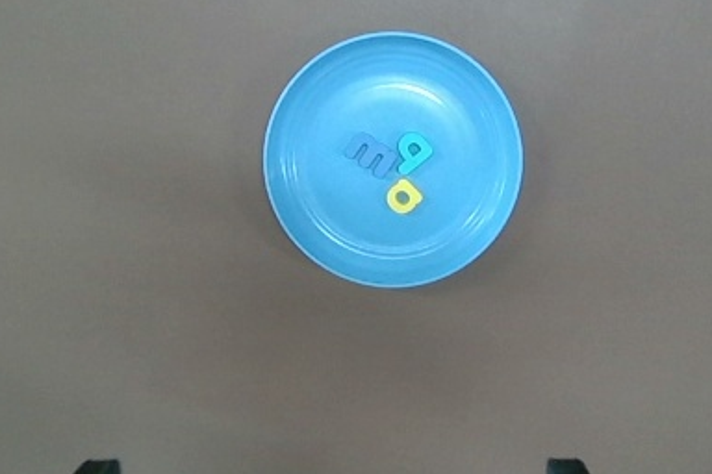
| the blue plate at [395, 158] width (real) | 19.6 centimeters. |
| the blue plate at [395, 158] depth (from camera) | 56.3 centimeters. |
